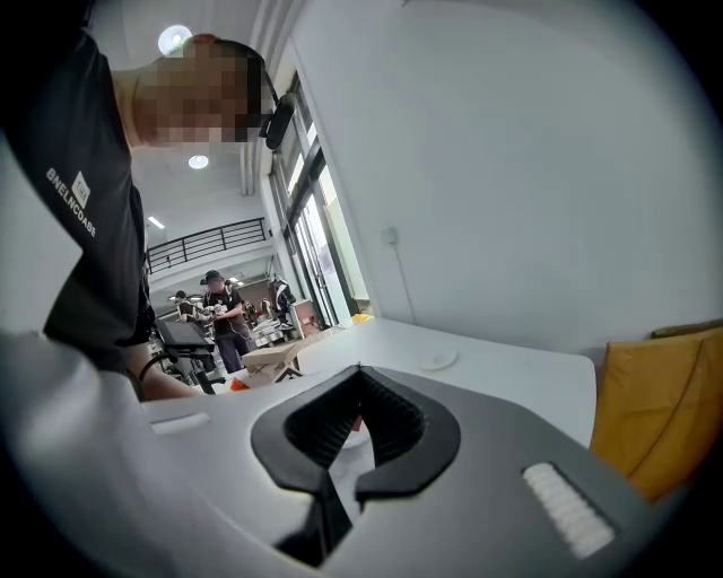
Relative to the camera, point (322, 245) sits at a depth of 251.2cm.
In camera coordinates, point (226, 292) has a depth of 192.6cm.
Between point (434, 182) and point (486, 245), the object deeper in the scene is point (434, 182).
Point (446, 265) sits 70.3cm from the camera.
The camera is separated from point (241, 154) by 316.6cm.
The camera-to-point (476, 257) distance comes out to 58.6cm.
